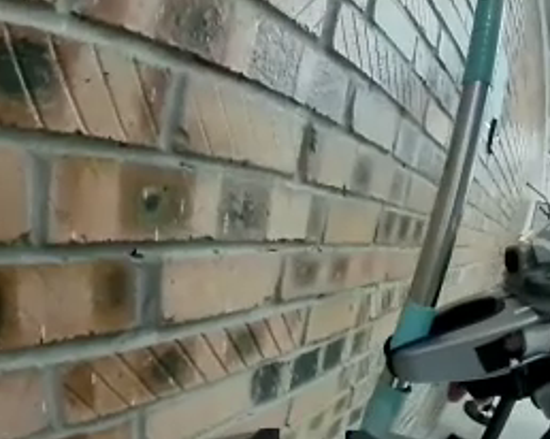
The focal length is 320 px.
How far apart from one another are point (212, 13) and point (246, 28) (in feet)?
0.095

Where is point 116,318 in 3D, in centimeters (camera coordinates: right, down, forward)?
(-10.4, 6.1, 19.2)

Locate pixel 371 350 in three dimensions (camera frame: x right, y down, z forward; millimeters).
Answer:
(167, 224, 504)

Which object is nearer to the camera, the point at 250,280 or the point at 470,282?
the point at 250,280

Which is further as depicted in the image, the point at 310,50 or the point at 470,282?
the point at 470,282

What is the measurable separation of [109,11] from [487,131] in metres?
0.885

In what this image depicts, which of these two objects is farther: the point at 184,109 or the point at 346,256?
the point at 346,256

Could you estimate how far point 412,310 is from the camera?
0.202 meters

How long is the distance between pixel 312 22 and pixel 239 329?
0.901ft

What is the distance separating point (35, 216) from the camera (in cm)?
15.3

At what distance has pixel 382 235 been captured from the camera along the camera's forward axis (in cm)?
43.6

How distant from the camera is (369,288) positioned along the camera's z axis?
1.451 ft

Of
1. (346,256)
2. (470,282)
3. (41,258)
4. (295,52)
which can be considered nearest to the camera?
(41,258)

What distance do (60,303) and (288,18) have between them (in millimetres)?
258

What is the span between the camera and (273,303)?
29.9 cm

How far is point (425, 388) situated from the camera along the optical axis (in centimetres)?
96.7

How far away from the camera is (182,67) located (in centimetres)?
19.7

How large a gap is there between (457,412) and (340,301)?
2041mm

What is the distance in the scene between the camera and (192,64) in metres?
0.201

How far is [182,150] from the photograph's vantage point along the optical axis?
0.685ft

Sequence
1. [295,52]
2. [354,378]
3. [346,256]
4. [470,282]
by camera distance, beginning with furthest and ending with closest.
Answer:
[470,282]
[354,378]
[346,256]
[295,52]

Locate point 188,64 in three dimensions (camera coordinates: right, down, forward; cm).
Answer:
(-5.5, -9.9, 19.9)

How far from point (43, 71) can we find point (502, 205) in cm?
159.0
